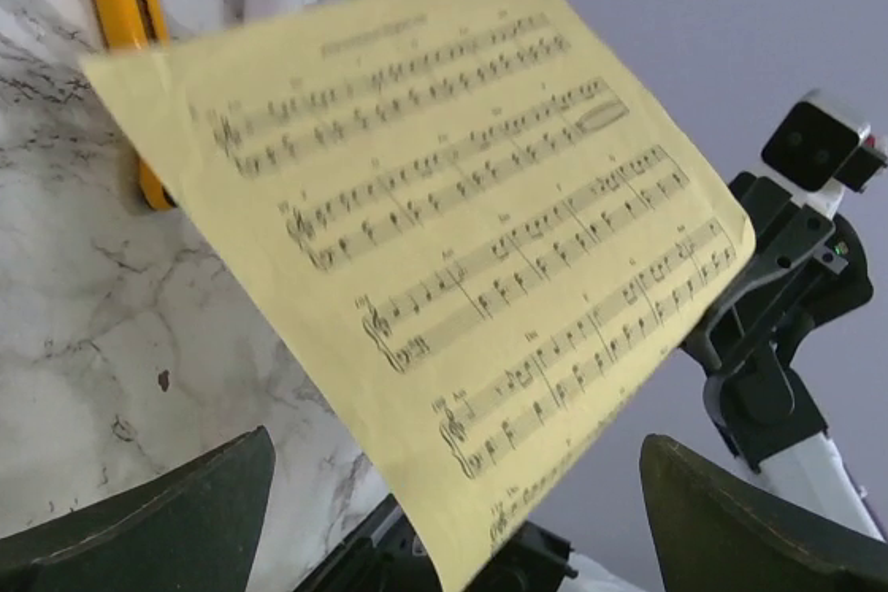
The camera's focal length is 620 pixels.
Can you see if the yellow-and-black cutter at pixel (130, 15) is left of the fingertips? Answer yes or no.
yes
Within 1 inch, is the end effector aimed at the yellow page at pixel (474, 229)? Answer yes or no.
yes
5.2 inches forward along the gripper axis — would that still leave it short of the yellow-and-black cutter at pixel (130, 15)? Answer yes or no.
yes
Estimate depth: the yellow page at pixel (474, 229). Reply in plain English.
Estimated at 8.9 inches.
